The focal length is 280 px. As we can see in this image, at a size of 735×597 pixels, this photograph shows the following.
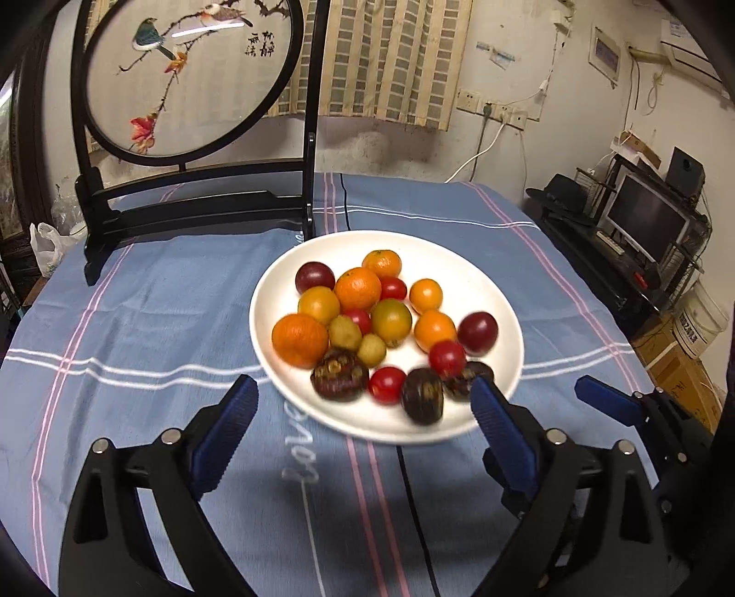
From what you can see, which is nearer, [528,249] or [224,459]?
[224,459]

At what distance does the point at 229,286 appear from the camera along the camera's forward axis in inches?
11.37

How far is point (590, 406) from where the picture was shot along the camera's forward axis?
215mm

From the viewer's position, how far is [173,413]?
176 mm

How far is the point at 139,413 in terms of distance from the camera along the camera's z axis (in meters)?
0.167

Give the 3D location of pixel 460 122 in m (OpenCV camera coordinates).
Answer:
(0.377, -0.695, 0.885)

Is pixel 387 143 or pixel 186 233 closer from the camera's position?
pixel 186 233

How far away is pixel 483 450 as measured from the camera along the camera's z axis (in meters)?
0.188

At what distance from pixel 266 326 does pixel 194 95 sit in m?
0.289

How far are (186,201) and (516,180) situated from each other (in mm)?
1261

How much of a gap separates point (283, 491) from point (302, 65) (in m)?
1.044

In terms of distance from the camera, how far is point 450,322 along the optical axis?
236 mm

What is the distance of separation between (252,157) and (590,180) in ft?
4.974

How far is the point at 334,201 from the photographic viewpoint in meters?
0.457

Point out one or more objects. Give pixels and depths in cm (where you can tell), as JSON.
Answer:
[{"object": "black-framed round bird screen", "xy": [193, 78]}, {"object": "white plate", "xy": [501, 299], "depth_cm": 28.1}, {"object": "monitor", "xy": [648, 221]}, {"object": "black cable", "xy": [345, 204]}]

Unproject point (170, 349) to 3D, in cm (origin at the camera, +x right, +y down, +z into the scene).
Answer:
(-18.1, 4.4, 21.9)

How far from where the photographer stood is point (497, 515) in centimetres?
14.7

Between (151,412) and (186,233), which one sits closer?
(151,412)
